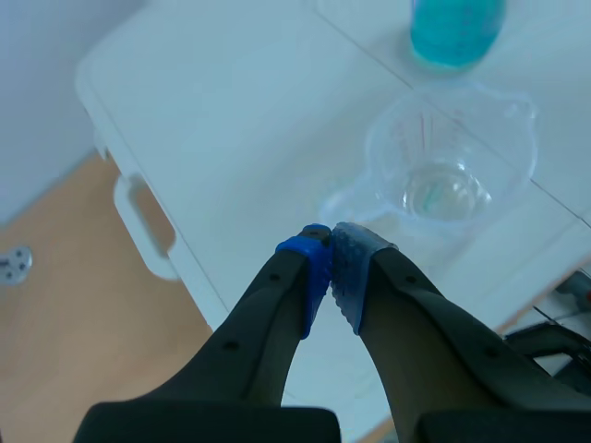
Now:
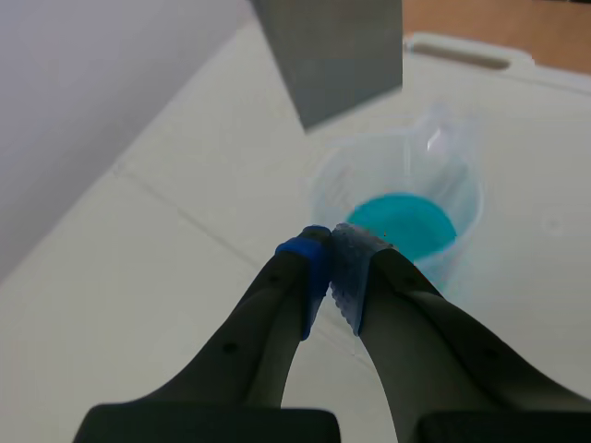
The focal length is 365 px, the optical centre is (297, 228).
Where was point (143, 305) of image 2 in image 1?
[228, 65]
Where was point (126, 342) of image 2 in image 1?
[211, 89]
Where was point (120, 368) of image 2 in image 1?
[205, 105]
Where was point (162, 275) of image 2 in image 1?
[247, 47]
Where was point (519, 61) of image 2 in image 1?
out of view
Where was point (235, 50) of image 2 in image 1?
out of view
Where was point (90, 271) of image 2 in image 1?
[184, 39]
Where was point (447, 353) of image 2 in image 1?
on the gripper
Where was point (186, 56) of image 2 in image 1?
out of view
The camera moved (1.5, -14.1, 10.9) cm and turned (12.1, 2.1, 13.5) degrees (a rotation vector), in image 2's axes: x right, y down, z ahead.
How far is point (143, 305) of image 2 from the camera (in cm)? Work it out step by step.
Match in image 1: (228, 65)
Lens distortion: small
Without the rotation = (228, 65) rotated by (-12.1, -2.1, -13.5) degrees = (193, 169)
Parallax in y = 169 - 305 = -136 px
Pixels from centre = 169 - 228 = -59 px
Depth = (focal length * move down - pixels from centre * move ahead) / parallax = (365 * (-14.1) - (-59) * 10.9) / (-136) = (-5146.5 - (-643.1)) / (-136) = -4503.4 / (-136) = 33.1 cm
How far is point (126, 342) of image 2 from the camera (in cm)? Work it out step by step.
Match in image 1: (211, 89)
Lens distortion: small
Without the rotation = (211, 89) rotated by (-12.1, -2.1, -13.5) degrees = (181, 194)
Parallax in y = 194 - 342 = -148 px
Pixels from centre = 194 - 228 = -34 px
Depth = (focal length * move down - pixels from centre * move ahead) / parallax = (365 * (-14.1) - (-34) * 10.9) / (-148) = (-5146.5 - (-370.6)) / (-148) = -4775.9 / (-148) = 32.3 cm
